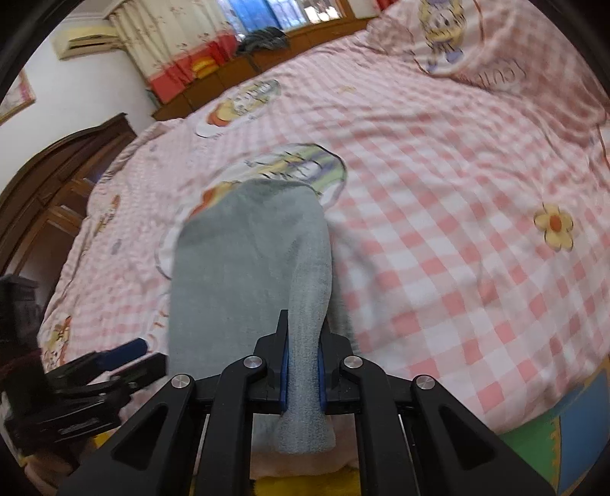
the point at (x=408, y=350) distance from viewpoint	0.129 metres
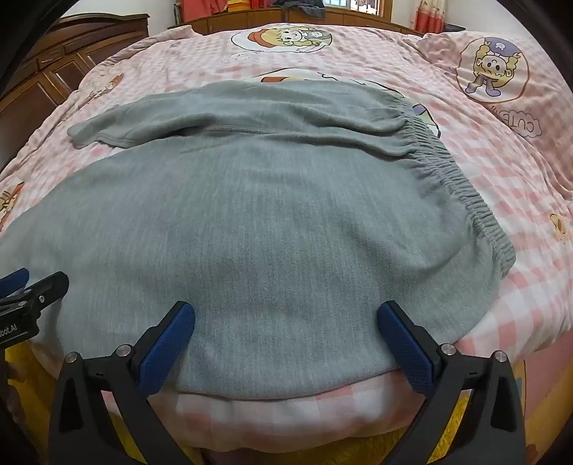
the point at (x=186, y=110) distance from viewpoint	0.205 metres
